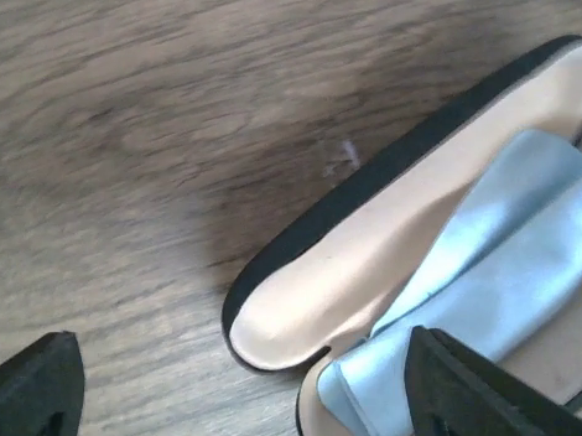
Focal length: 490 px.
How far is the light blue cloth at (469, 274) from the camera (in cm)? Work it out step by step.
Real size ≈ 4.4 cm
Opposite edges: (433, 244), (536, 330)
Size in pixels = √((536 − 433)² + (330 − 244)²) = 134 px
Depth = focal length × real size ÷ size in pixels = 490 × 4.4 ÷ 134 = 16.1 cm
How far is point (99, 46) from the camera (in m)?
0.172
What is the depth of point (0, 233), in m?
0.170
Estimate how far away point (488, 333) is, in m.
0.161
